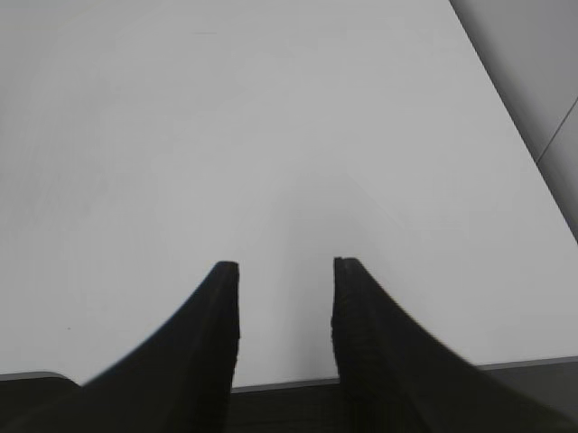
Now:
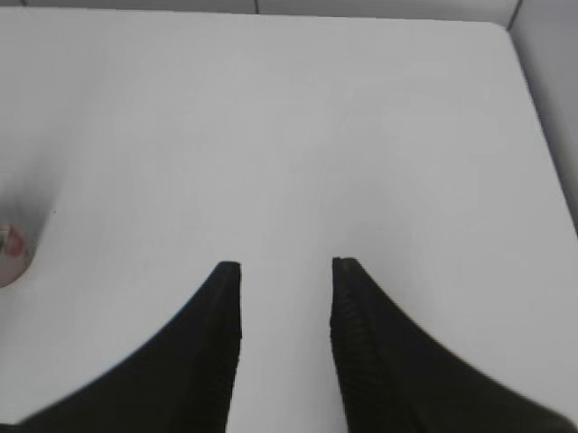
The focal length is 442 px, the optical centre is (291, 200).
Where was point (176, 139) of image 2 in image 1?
[122, 87]
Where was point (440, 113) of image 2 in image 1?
[383, 39]
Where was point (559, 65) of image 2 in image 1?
out of view
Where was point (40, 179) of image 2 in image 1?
out of view
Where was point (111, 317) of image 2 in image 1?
[66, 253]
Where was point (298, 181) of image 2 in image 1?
[251, 111]
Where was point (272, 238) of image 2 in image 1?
[229, 163]
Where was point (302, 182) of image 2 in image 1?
[254, 112]
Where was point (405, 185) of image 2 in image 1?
[357, 103]
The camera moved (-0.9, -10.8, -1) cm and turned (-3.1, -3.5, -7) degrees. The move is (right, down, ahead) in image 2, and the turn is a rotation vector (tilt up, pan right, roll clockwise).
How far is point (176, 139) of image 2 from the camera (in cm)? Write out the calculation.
Same point in image 1: (122, 87)
Lens distortion: small
With the camera's turn undone = (122, 87) rotated by (3.1, 3.5, 7) degrees = (166, 46)
Shift in y = 46 - 139 = -93 px
Pixels from centre = 46 - 200 = -154 px
Depth = (focal length * move down - pixels from centre * move ahead) / shift = (442 * (-10.8) - (-154) * (-1)) / (-93) = (-4773.6 - 154) / (-93) = -4927.6 / (-93) = 53.0 cm
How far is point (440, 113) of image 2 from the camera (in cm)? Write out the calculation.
Same point in image 1: (383, 39)
Lens distortion: small
With the camera's turn undone = (383, 39) rotated by (3.1, 3.5, 7) degrees = (435, 23)
Shift in y = 23 - 113 = -90 px
Pixels from centre = 23 - 200 = -177 px
Depth = (focal length * move down - pixels from centre * move ahead) / shift = (442 * (-10.8) - (-177) * (-1)) / (-90) = (-4773.6 - 177) / (-90) = -4950.6 / (-90) = 55.0 cm
